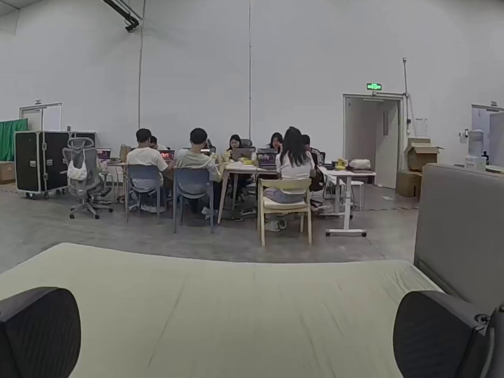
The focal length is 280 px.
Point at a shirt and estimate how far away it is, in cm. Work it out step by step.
Position in the image: (185, 159)
Opposite edges: (176, 156), (219, 170)
Apparent size = √((219 - 176)² + (170 - 156)²) = 45 px
Real size ≈ 53.2 cm
Distance = focal length · real size / apparent size = 280 · 53.2 / 45 = 331.0 cm
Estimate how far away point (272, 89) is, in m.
5.976
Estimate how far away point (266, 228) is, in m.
3.445
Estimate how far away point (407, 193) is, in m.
5.178
